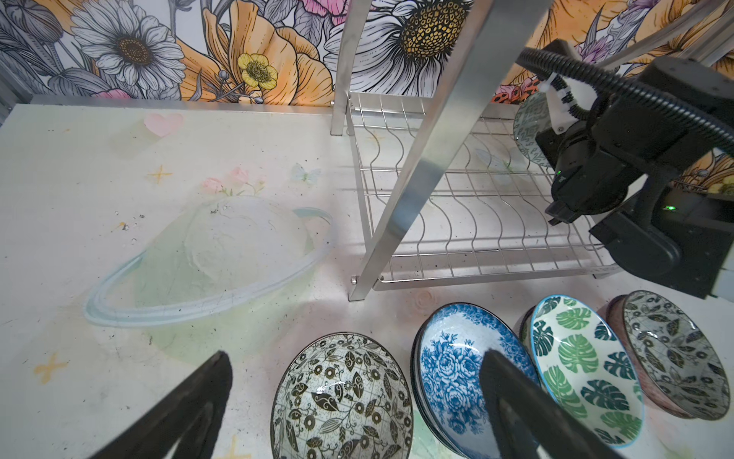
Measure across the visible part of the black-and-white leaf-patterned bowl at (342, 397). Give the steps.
True size ≈ 11.7 cm
Opposite edges: (275, 395), (411, 395)
Size in the image = 411 − 275 = 136 px
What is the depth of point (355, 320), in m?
0.305
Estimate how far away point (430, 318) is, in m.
0.244
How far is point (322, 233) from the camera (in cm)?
35.1
